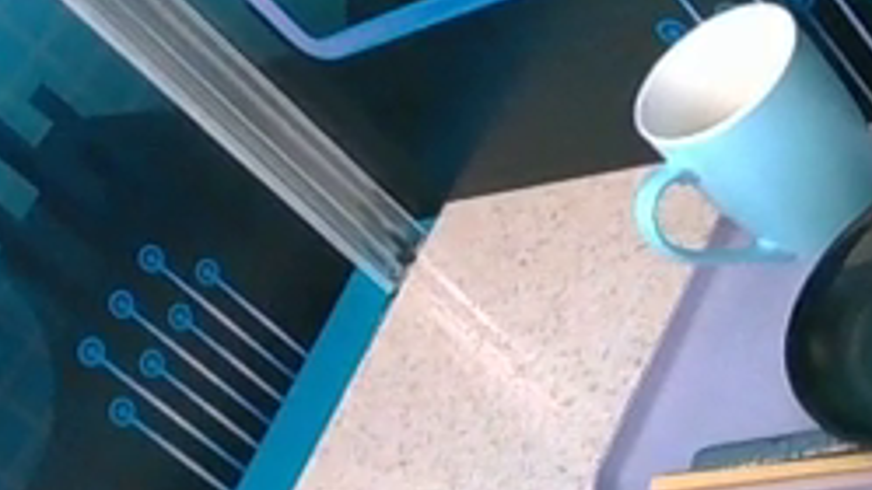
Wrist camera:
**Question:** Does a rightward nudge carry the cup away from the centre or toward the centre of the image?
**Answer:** Away from the centre.

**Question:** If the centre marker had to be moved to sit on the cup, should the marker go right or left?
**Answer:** Right.

